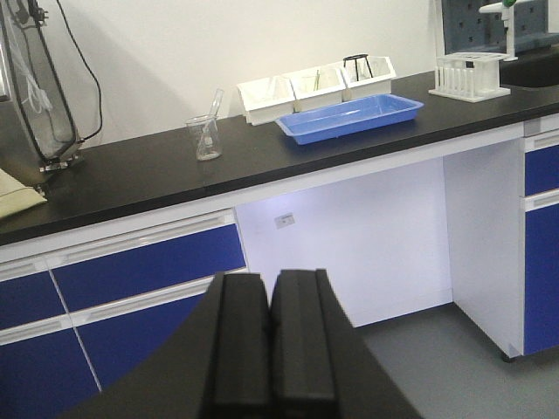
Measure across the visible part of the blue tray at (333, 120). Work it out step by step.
Actual span ≈ 32.3 cm
Edges: (284, 132), (416, 102)
Span in pixels = sqrt((416 - 284)^2 + (132 - 102)^2) = 135 px
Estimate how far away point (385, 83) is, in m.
1.309
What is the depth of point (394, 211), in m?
1.349
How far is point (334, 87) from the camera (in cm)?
129.0
